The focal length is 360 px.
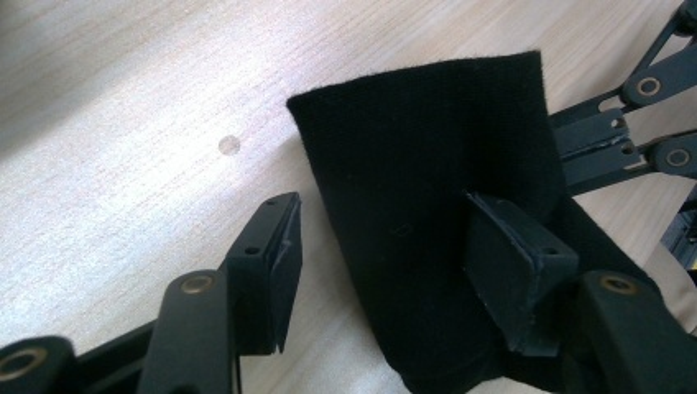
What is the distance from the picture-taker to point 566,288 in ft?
0.21

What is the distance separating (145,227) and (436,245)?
81 millimetres

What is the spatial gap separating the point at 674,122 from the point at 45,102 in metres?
0.26

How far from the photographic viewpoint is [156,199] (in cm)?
10.2

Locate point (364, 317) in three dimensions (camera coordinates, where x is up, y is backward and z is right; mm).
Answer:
(-40, -118, 5)

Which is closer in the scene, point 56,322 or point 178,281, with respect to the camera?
point 178,281

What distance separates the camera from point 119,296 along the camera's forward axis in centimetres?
9.7

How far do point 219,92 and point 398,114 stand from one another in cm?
6.3

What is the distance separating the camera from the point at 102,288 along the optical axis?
96 mm

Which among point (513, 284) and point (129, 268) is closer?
point (513, 284)

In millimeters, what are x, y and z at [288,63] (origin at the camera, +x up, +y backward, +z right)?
(45, -118, -20)

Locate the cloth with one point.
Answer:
(428, 164)

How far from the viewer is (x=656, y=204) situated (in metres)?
0.17

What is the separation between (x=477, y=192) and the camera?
0.300 feet

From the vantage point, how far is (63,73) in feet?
0.32

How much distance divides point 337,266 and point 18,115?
97 millimetres

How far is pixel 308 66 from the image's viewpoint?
0.394 feet
